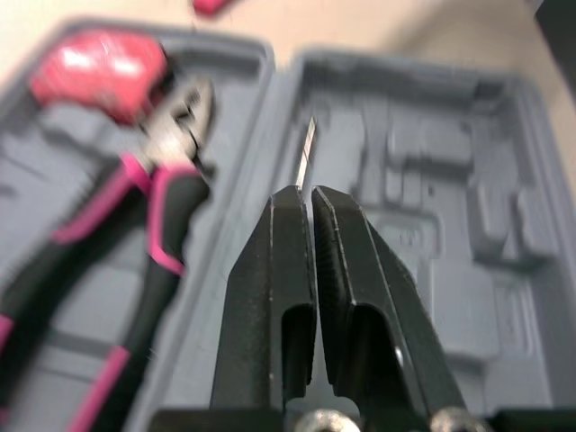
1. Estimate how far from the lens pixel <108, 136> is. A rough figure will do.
about 16 cm
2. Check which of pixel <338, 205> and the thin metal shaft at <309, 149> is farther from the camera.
the thin metal shaft at <309, 149>
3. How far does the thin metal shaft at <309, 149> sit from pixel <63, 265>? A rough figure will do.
about 11 cm
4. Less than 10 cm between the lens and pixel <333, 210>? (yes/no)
yes
